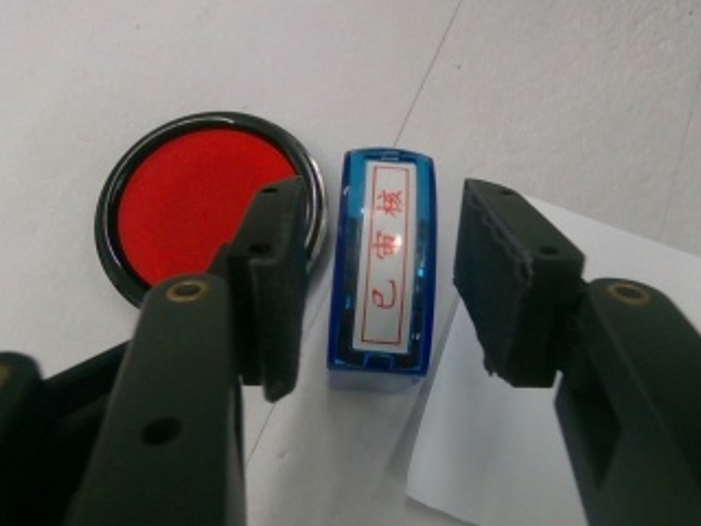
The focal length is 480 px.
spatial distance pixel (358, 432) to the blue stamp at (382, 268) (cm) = 6
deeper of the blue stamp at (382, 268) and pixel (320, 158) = pixel (320, 158)
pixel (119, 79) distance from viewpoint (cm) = 17
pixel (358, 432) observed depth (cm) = 13
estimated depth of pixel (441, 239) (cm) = 15
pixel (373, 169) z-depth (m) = 0.11
